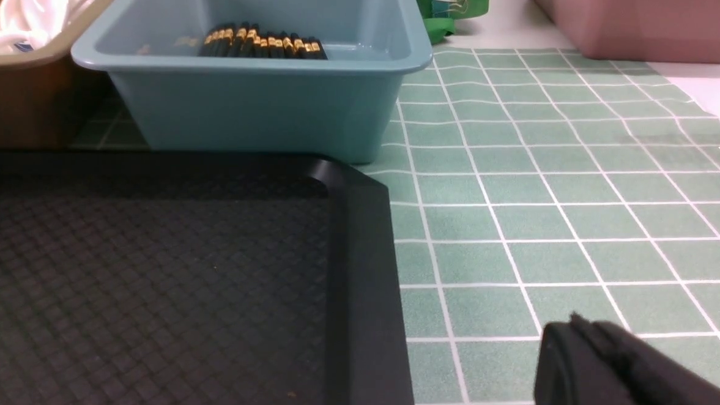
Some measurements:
The image puts the spot at pixel <300, 380> at a depth of 0.264 m.
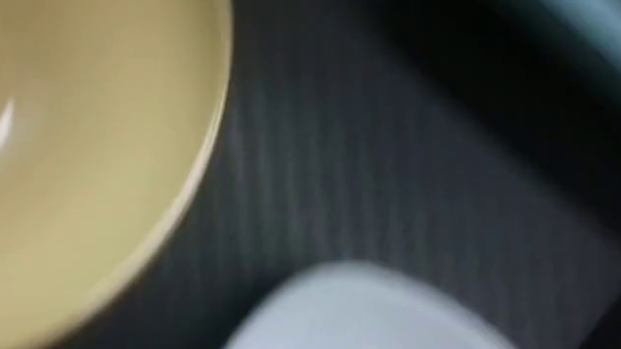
The image puts the spot at pixel <280, 230> at a depth of 0.362 m.
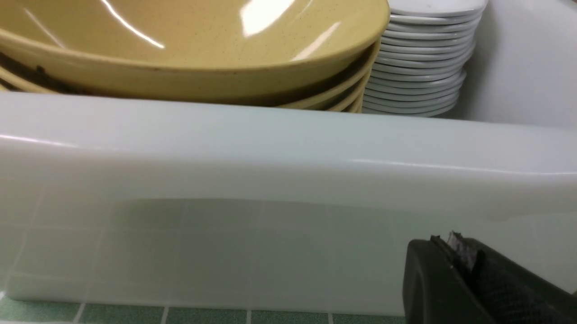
The image puts the spot at pixel <351, 87> at a depth of 0.202 m.
